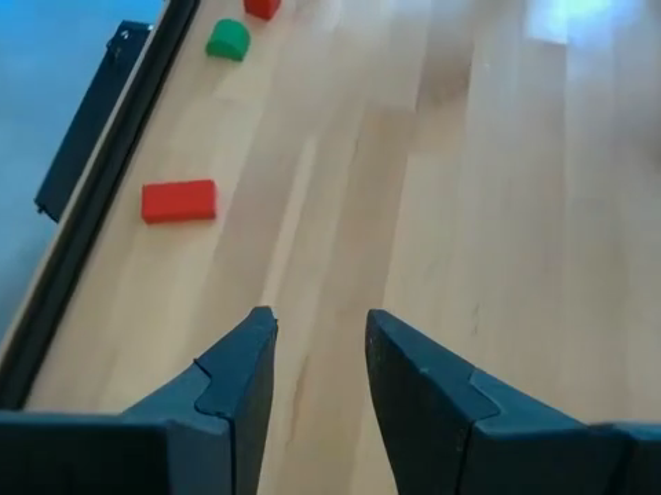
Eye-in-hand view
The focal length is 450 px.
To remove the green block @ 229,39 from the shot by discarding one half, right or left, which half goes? left
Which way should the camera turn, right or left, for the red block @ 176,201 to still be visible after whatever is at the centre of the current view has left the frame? left
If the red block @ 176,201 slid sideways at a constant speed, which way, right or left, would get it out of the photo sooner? left
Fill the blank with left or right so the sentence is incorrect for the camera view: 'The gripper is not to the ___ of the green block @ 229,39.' right
